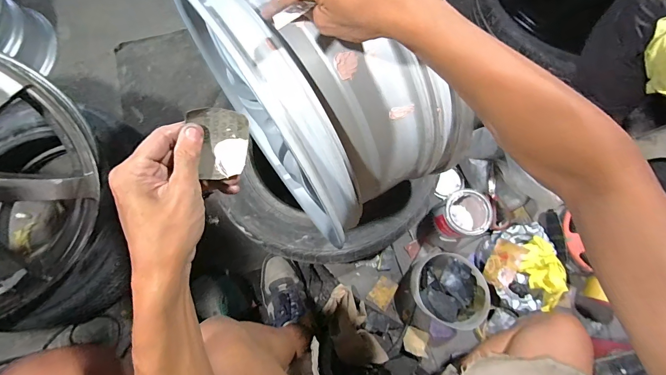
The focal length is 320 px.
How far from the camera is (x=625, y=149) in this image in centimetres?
26.2

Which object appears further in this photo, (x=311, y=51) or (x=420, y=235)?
(x=420, y=235)

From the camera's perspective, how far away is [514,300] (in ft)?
2.466

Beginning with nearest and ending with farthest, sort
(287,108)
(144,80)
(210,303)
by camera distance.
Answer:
(287,108), (210,303), (144,80)

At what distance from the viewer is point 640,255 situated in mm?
227

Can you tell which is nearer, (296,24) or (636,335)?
(636,335)

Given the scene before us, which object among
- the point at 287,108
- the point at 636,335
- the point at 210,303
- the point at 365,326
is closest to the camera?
the point at 636,335

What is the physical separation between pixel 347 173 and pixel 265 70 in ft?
0.490

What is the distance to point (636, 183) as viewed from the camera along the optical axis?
250mm

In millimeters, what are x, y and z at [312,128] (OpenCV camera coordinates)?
(-22, -65, 348)

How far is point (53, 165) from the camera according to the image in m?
0.820

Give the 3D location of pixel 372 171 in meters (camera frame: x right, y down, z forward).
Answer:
(0.054, -0.022, 0.438)

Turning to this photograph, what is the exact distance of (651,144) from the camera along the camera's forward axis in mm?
778

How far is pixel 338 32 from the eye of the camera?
31.5 cm

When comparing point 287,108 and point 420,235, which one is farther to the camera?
point 420,235

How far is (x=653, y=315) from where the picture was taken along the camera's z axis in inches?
8.17

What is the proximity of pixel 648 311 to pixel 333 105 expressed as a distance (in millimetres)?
320

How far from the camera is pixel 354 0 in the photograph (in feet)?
0.936

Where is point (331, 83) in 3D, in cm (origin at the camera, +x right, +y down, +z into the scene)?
(-0.2, -12.2, 36.8)

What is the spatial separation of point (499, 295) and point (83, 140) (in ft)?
3.022

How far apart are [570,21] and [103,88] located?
4.024 ft

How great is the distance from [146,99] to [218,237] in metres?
0.455

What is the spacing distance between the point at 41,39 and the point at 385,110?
110.2 centimetres
